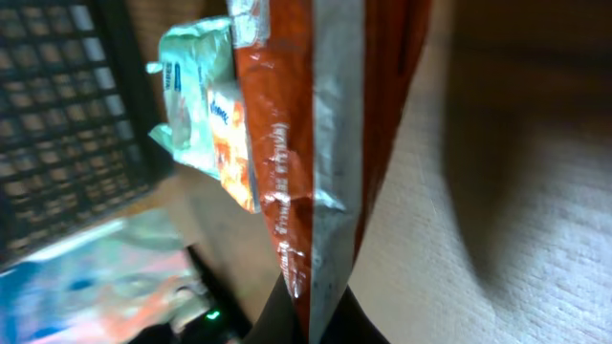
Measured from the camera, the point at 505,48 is 8.2 centimeters away.
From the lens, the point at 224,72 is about 19.9 centimeters away.
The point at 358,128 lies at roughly 6.7 centimeters from the camera.
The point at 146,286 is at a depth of 100.5 centimeters.
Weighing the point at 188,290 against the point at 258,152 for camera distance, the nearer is the point at 258,152.
